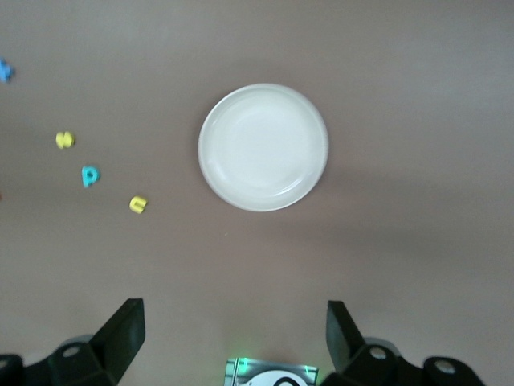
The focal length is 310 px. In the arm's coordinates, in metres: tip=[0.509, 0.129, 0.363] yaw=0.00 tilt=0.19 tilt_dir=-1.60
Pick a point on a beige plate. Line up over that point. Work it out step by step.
Beige plate: at (263, 147)
Where the gripper would land: (250, 164)
Error right in the image ~ 0.022 m
Error up in the image ~ 0.027 m
Image right, in the arm's axes = (cos(yaw), sin(yaw)) = (cos(0.00), sin(0.00)) = (1.000, 0.000)
Image up, in the arm's axes = (-sin(yaw), cos(yaw)) = (0.000, 1.000)
Move = error right * image right + error up * image up = 0.022 * (1.000, 0.000) + 0.027 * (0.000, 1.000) = (0.022, 0.027) m
Goal = tip + move = (0.509, 0.129) + (0.022, 0.027) = (0.531, 0.156) m
Length of the move = sqrt(0.022**2 + 0.027**2) = 0.035 m
Lined up before moving (within 0.02 m)? 0.035 >= 0.02, so no
